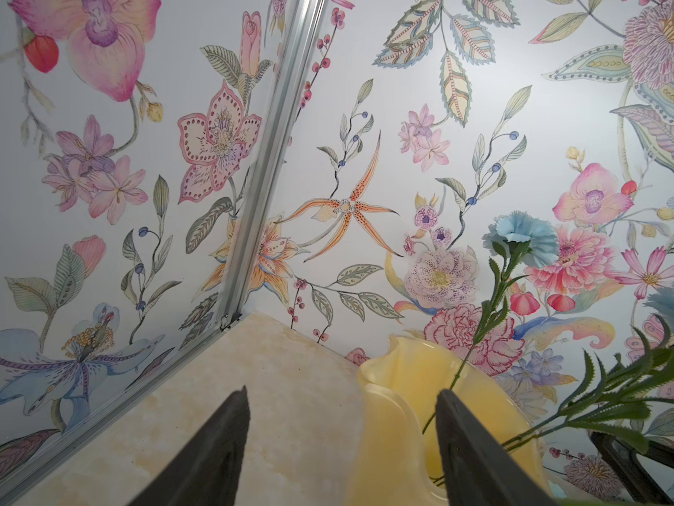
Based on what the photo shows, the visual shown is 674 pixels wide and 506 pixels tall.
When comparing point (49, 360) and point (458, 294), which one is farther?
point (458, 294)

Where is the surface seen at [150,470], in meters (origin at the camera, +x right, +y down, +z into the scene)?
(-0.194, 0.213, 0.305)

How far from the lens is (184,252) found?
42.4 centimetres

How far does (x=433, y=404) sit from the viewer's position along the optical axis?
0.274 m

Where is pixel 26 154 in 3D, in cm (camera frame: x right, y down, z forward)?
(-24.0, -7.1, 22.3)

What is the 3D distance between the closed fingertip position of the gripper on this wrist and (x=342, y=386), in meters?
0.443

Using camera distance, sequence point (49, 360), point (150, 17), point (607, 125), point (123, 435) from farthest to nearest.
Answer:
1. point (607, 125)
2. point (123, 435)
3. point (49, 360)
4. point (150, 17)

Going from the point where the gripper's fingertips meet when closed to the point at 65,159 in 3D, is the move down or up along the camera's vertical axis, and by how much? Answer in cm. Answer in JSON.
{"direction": "up", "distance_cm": 12.4}

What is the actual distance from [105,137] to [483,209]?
0.490 m

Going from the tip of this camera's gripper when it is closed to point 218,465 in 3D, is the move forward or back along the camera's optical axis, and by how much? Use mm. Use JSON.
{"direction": "back", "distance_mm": 20}

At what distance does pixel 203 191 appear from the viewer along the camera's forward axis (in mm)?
410

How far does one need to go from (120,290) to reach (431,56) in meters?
0.526

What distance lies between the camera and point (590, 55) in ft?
1.229

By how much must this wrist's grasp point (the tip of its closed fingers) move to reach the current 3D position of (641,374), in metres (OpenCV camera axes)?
(0.204, 0.028, 0.092)

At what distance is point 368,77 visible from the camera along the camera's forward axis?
1.496ft

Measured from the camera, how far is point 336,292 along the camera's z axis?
550mm

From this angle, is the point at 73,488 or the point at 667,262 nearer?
the point at 73,488

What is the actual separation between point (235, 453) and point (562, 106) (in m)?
0.533

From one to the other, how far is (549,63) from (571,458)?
24.10 inches

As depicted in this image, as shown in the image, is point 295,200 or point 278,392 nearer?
point 278,392

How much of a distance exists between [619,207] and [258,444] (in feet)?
1.933

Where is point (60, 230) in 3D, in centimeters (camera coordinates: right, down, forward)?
(-25.1, -1.9, 26.4)

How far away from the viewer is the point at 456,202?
0.458 m

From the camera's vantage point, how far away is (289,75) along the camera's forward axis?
1.535 ft

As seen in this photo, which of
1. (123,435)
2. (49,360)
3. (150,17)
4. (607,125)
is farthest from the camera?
(607,125)

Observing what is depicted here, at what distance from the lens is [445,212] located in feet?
1.530

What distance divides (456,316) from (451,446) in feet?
1.488
